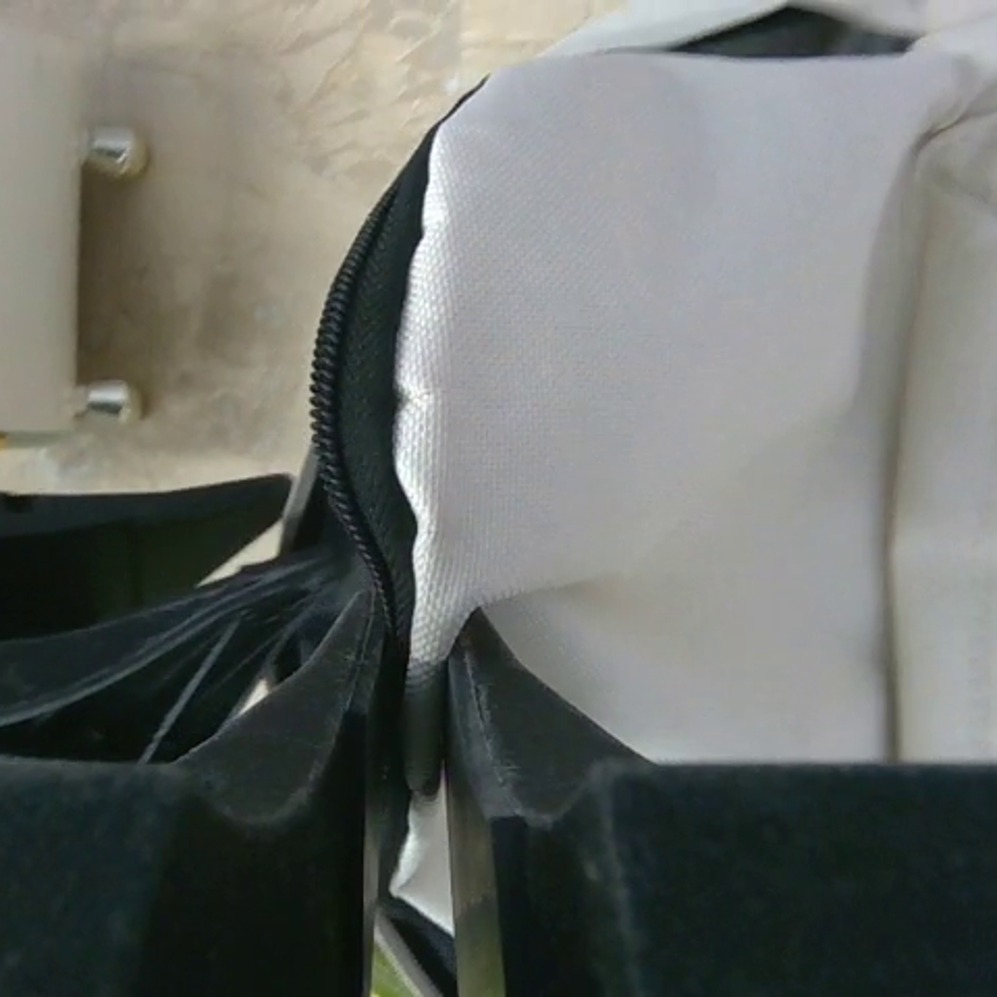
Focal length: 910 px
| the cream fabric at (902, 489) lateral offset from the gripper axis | Right by 13.0 centimetres. |
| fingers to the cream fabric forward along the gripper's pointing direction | 7.3 centimetres. |
